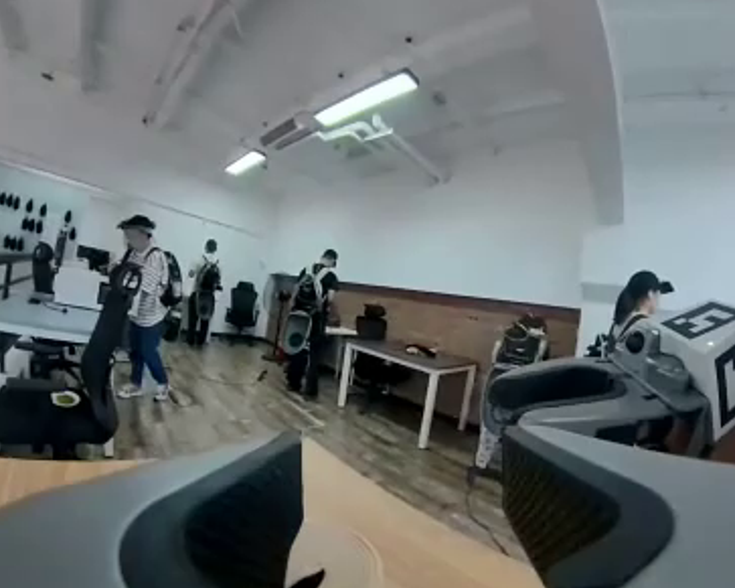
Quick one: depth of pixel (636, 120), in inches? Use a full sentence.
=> Along the camera's viewing axis, pixel (636, 120) is 75 inches out.
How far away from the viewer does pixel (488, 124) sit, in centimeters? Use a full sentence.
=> Relative to the camera, pixel (488, 124) sits at a depth of 277 centimeters.
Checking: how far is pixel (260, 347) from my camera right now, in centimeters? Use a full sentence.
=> The camera sees pixel (260, 347) at a depth of 533 centimeters.
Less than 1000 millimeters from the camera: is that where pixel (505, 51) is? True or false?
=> False.
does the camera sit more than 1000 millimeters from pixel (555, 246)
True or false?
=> True.
